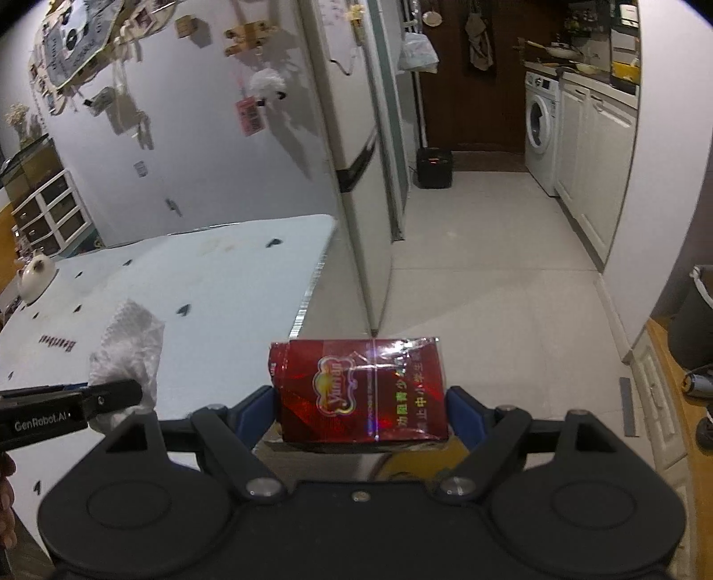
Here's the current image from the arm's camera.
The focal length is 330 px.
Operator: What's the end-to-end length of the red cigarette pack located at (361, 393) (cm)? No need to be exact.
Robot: About 7 centimeters.
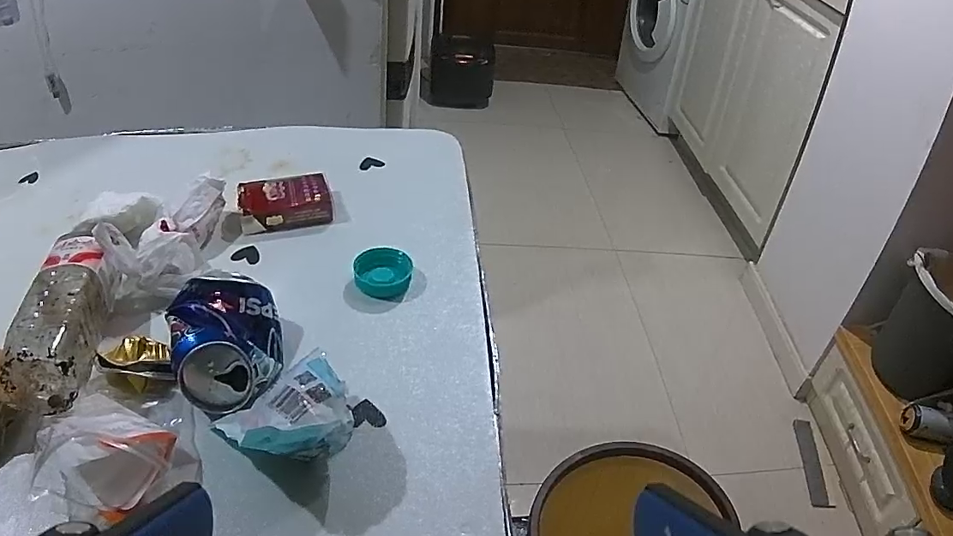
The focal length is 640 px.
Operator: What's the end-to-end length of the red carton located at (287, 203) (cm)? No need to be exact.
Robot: About 9 centimeters.
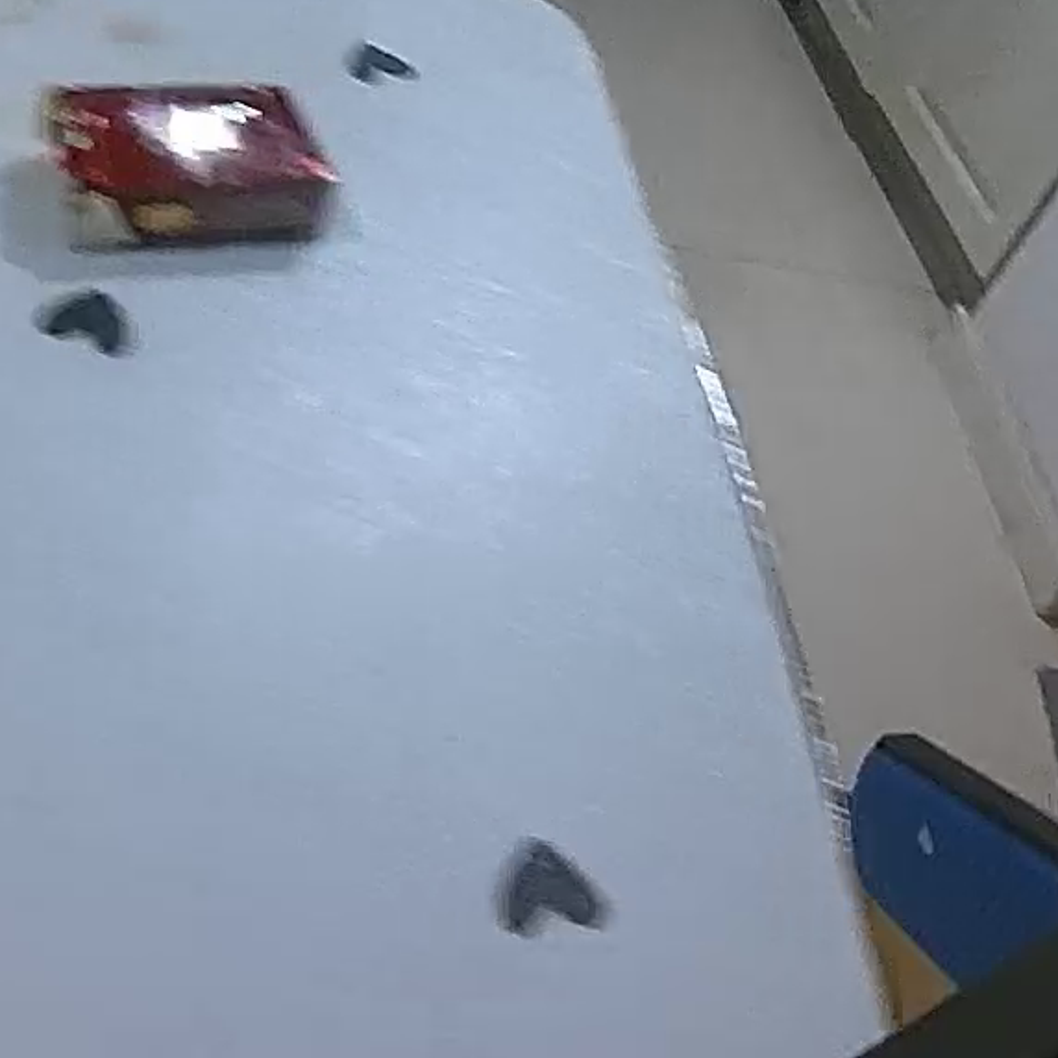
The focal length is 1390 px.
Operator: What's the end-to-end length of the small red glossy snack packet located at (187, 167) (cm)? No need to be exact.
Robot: About 9 centimeters.
